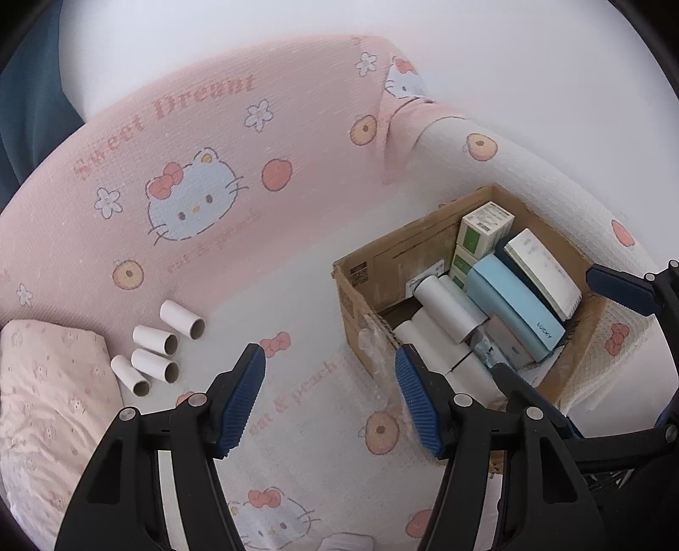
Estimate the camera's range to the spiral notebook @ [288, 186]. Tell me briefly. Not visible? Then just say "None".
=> None
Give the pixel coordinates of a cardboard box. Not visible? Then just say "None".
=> [361, 305]
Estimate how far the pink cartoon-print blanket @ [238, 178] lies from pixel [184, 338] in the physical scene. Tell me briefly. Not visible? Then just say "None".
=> Roughly 325mm in a straight line.
